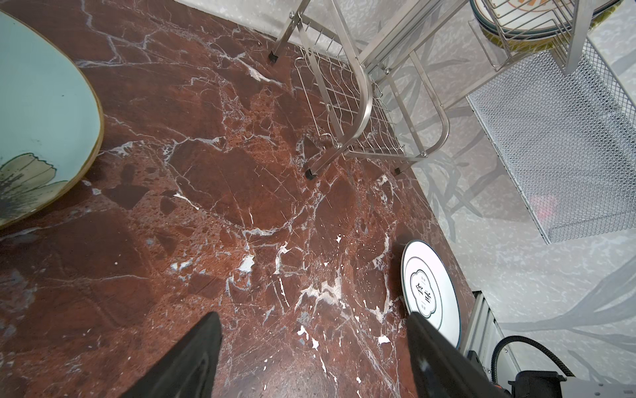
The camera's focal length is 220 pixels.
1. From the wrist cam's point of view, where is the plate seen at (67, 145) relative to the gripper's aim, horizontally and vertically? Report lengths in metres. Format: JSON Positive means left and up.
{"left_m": 0.203, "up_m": 0.042}
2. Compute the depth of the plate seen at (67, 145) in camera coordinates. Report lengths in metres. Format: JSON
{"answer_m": 0.183}
